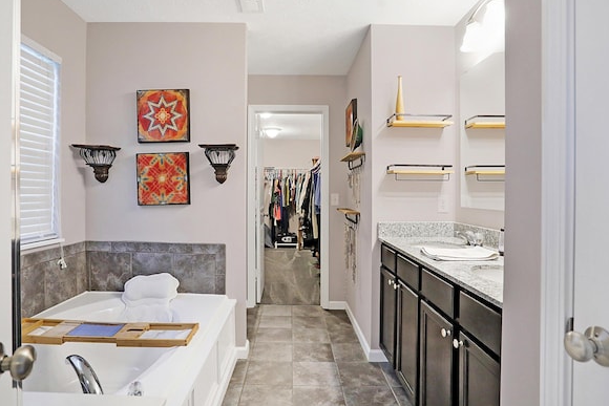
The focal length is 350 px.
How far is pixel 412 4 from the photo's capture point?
2.24 m

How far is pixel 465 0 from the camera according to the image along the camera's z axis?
2.20m

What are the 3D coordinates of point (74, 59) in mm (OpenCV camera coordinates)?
(-1616, -1008, 2345)

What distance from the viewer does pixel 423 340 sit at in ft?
5.85

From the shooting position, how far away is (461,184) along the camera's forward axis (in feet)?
8.08

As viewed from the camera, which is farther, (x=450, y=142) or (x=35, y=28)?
(x=450, y=142)

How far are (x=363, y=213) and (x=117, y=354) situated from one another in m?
1.90

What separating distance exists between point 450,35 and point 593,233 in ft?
7.55

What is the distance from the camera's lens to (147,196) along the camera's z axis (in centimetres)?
249

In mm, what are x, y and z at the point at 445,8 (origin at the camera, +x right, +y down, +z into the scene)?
(934, -1289, 2295)

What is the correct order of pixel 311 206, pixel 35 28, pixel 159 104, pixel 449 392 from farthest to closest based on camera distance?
pixel 311 206
pixel 159 104
pixel 35 28
pixel 449 392

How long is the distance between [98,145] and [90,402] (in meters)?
1.95

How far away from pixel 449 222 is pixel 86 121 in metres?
2.77

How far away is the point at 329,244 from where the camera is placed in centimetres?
371

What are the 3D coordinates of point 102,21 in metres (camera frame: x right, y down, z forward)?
(-1.48, -1.33, 2.44)

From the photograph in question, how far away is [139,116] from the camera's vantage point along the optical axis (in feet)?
8.07

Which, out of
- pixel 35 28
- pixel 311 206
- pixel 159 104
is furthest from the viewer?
pixel 311 206

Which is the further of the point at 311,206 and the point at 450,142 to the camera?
the point at 311,206

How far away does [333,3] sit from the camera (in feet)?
7.34

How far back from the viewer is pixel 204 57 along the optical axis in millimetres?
2481

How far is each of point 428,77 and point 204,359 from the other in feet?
7.69

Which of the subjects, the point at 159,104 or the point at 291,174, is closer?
the point at 159,104

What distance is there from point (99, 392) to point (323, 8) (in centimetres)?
240
